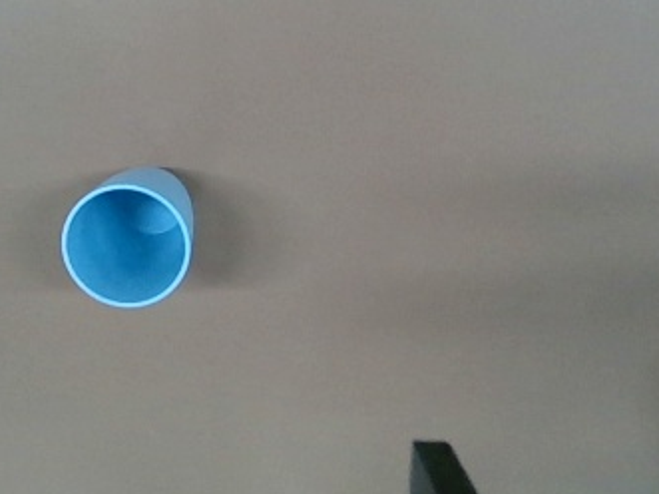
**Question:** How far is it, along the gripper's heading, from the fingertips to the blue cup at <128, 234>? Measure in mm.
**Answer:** 387

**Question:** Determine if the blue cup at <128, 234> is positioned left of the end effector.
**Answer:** yes

